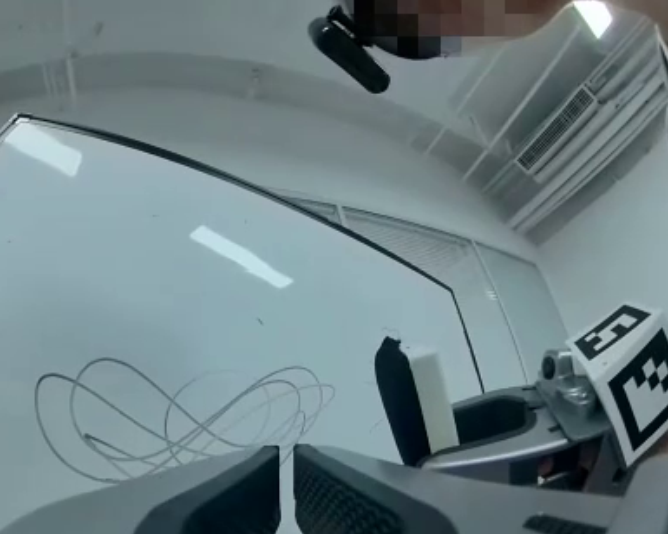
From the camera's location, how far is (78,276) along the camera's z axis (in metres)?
0.19

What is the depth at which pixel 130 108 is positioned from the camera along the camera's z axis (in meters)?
1.26

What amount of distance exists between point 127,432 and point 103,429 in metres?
0.02

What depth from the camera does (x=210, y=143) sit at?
1339 mm

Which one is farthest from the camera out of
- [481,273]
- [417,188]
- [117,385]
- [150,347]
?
[417,188]

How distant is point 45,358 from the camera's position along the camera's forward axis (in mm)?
131

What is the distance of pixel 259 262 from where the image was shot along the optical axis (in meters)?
0.37

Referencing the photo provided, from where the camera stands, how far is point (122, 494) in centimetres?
4.0

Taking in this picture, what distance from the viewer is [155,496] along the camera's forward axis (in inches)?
1.69

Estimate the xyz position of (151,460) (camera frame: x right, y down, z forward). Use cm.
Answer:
(-15.1, 16.0, 14.8)

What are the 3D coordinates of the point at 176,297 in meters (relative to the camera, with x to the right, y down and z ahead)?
(-0.171, 0.028, 0.252)

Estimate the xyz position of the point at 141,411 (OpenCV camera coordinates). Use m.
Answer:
(-0.166, 0.122, 0.166)

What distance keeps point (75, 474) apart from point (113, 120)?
6.008ft

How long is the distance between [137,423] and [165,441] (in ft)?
0.10

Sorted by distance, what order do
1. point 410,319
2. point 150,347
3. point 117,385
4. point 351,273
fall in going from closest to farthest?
point 117,385 → point 150,347 → point 351,273 → point 410,319

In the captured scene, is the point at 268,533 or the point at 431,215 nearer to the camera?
the point at 268,533

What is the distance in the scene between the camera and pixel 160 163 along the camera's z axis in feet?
1.11

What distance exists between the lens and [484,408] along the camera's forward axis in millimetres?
193

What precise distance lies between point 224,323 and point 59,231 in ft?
0.70

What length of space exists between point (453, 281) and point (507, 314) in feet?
1.71

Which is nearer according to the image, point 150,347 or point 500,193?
point 150,347

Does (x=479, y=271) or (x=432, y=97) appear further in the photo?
(x=432, y=97)

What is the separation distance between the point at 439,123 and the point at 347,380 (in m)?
2.52
